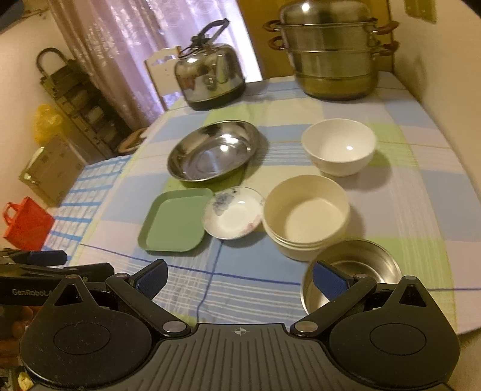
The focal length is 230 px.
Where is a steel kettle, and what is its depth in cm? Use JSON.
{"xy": [210, 78], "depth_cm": 59.4}
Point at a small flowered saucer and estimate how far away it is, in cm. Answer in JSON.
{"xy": [233, 212], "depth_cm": 37.2}
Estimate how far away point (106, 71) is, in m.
1.566
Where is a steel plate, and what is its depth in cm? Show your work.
Pixel: (214, 150)
Edges: (167, 169), (260, 133)
Span in the image = sqrt((260 - 167)^2 + (169 - 133)^2) = 100 px
True span: about 21.1 cm
Depth = focal length * true span / span in the image = 230 * 21.1 / 100 = 48.5 cm
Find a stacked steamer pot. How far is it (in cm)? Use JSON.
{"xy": [330, 50], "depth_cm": 39.4}
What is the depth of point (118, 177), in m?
0.583
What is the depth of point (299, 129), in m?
0.468
